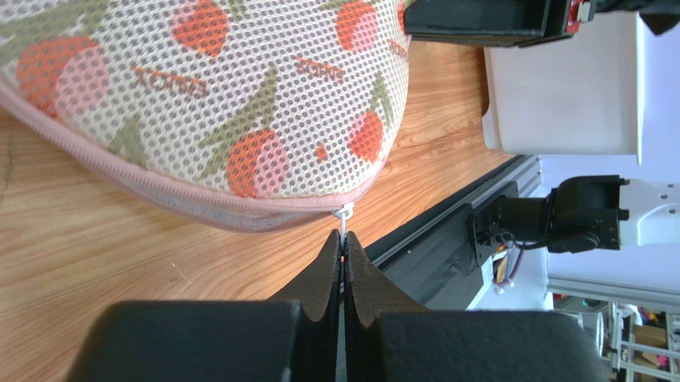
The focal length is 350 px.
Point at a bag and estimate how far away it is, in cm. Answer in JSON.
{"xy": [220, 101], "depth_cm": 12.2}
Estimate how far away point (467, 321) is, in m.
0.032
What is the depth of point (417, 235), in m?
0.346
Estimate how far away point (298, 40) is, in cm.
14.1
